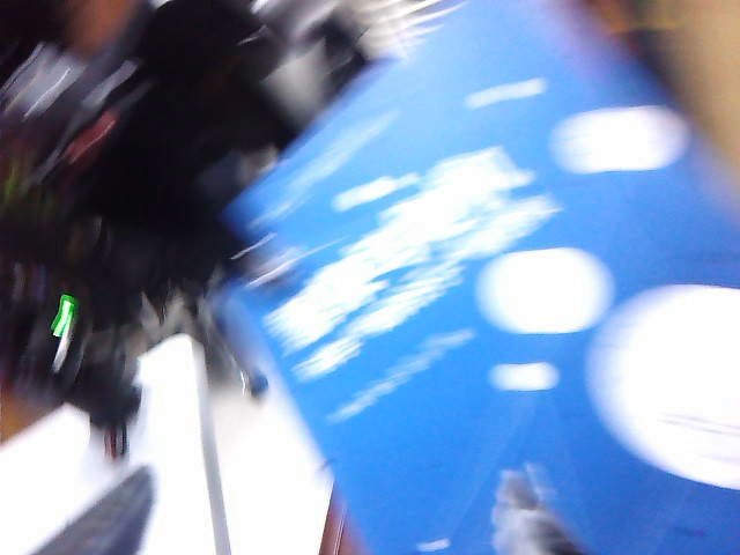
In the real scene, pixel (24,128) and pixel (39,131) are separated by 0.5 cm, point to point.
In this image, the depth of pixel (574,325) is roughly 18.2 cm.
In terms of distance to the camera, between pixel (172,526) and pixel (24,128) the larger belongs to pixel (172,526).
